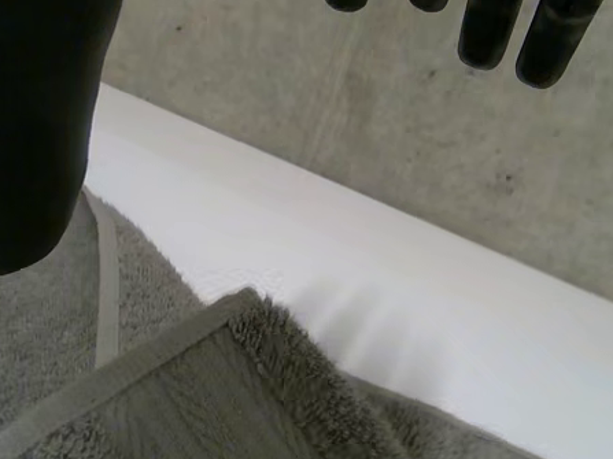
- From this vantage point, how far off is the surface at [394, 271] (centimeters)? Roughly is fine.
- 45 cm
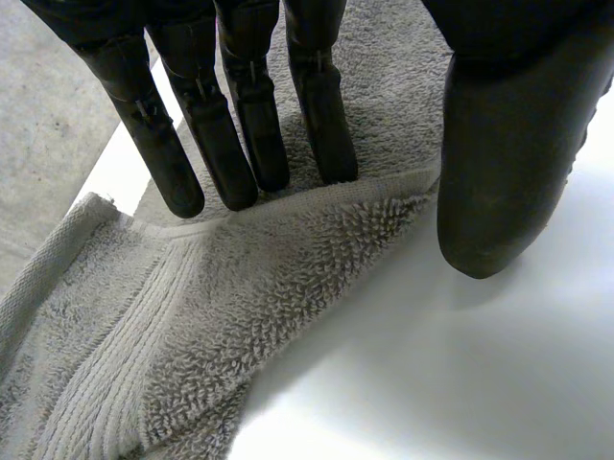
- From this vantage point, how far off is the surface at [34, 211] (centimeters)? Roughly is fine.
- 56 cm
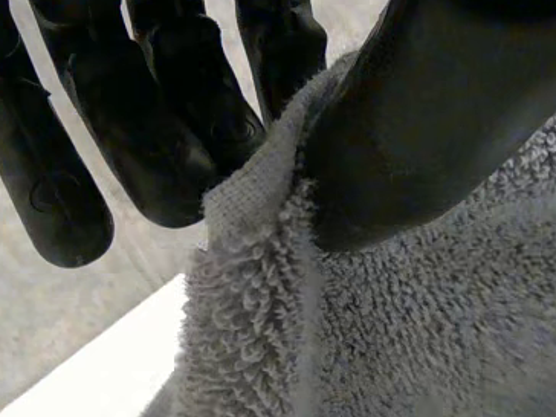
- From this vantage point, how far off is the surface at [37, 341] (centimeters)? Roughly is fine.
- 59 cm
